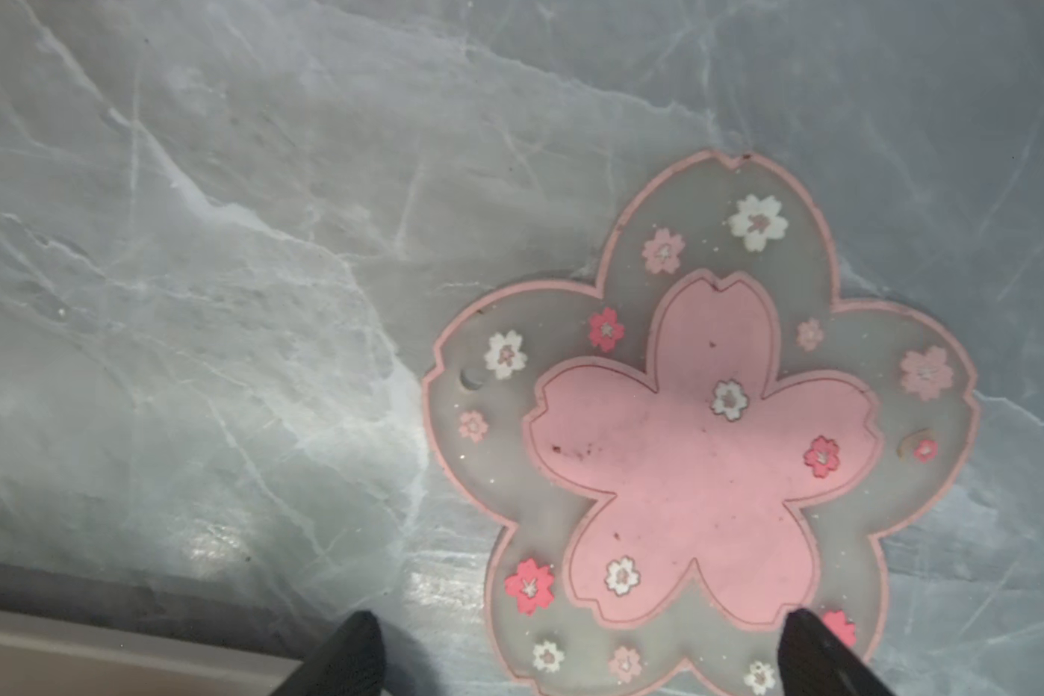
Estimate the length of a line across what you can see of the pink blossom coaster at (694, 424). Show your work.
Actual size ≈ 14.6 cm
Edges: (486, 607), (914, 311)
Apparent size = √((914 − 486)² + (607 − 311)²) = 520 px
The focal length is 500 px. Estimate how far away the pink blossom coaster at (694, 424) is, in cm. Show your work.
Depth = focal length × actual size / apparent size = 500 × 14.6 / 520 = 14.0 cm
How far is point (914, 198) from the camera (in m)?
0.137
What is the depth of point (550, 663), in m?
0.150
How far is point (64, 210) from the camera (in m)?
0.127
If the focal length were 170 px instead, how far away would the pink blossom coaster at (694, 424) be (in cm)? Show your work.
Depth = focal length × actual size / apparent size = 170 × 14.6 / 520 = 4.8 cm
